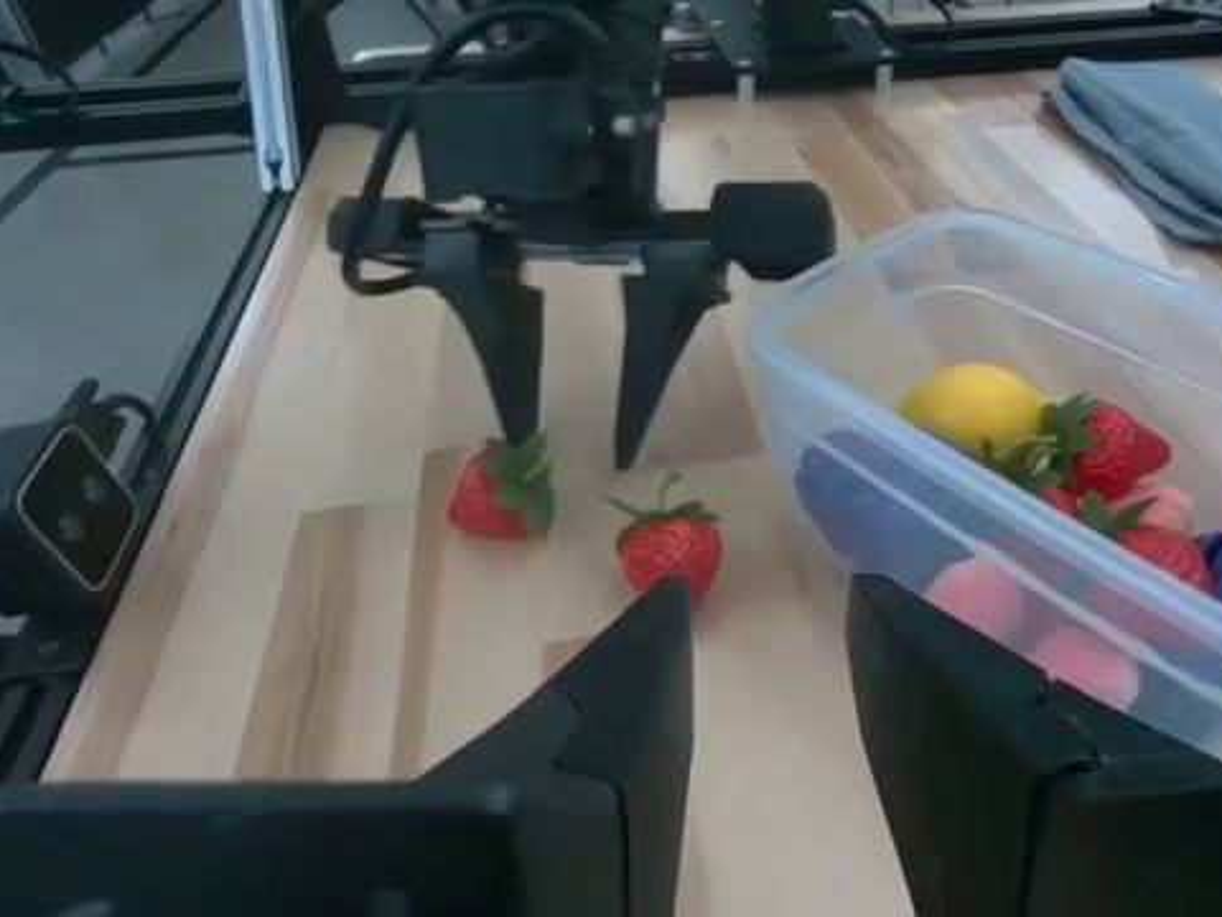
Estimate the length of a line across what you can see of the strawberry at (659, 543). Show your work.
Actual size ≈ 3.3 cm
Endpoints: (620, 552), (717, 531)
Size in the image = √((717 - 620)² + (552 - 531)²) = 99 px
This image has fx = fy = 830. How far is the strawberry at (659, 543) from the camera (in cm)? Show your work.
Distance = focal length · actual size / size in the image = 830 · 3.3 / 99 = 27.7 cm
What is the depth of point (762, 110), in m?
0.60
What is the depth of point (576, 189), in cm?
24.0
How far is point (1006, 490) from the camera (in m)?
0.20
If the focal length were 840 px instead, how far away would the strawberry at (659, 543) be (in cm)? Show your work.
Distance = focal length · actual size / size in the image = 840 · 3.3 / 99 = 28.0 cm
